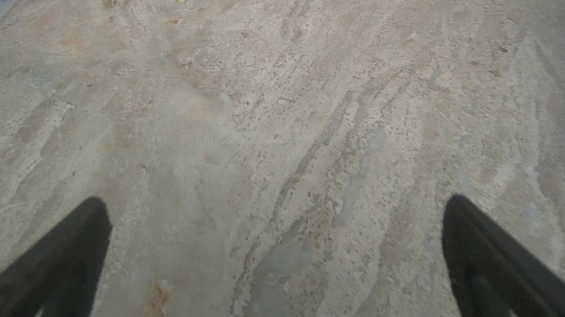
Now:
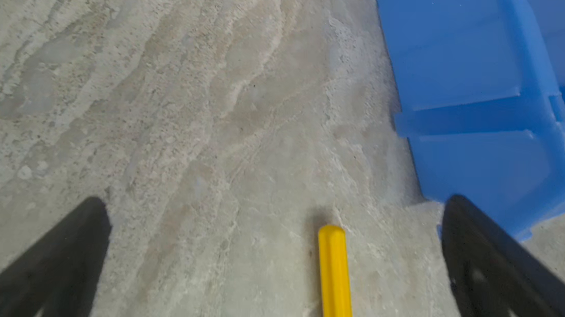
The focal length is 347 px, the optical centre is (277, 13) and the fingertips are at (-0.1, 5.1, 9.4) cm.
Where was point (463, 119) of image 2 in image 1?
out of view
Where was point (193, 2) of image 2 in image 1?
[423, 189]
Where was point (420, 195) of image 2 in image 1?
out of view
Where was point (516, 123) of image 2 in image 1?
out of view
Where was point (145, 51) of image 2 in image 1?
[382, 258]
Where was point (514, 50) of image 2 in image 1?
out of view
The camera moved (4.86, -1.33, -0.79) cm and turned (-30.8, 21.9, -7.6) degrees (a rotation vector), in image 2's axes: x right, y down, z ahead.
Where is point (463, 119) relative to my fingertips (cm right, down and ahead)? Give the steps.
In image 1: out of view, so can't triangulate
Depth by eye ≈ 19.3 cm
Right of the camera ≈ 10.4 cm
Down from the camera ≈ 5.5 cm
Offset = (right, down, depth) − fingertips = (10.4, 5.5, 19.3) − (-0.1, 5.1, 9.4) = (10.5, 0.4, 9.9) cm
Would closing now pinch that exact spot? no
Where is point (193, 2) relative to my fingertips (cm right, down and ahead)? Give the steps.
In image 1: (423, 189)
Lens distortion: small
Without the rotation = (423, 189) rotated by (30.8, -21.9, 7.6) degrees = (264, -10)
Disparity in x = 264 − 193 = 71 px
Pixels from centre = 264 − 277 = -13 px
Depth = (focal length × move right − pixels from centre × move ahead) / disparity = (347 × 4.86 − (-13) × (-0.79)) / 71 = (1686.42 − 10.27) / 71 = 1676.15 / 71 = 23.6 cm
Right of the camera = (x − centre x) × depth / focal length = (193 − 277) × 23.6 / 347 = -5.7 cm
Down from the camera = (y − centre y) × depth / focal length = (2 − 13) × 23.6 / 347 = -0.7 cm
Offset = (right, down, depth) − fingertips = (-5.7, -0.7, 23.6) − (-0.1, 5.1, 9.4) = (-5.6, -5.8, 14.2) cm
Would closing now pinch that exact spot? no
